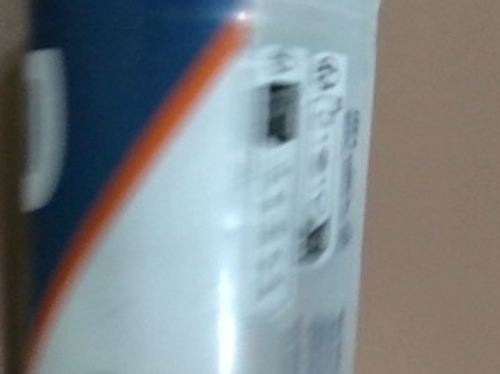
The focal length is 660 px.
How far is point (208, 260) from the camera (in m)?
0.119
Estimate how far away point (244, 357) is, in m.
0.122
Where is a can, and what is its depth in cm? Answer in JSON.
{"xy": [204, 34], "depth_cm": 11.5}
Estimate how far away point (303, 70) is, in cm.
12.1
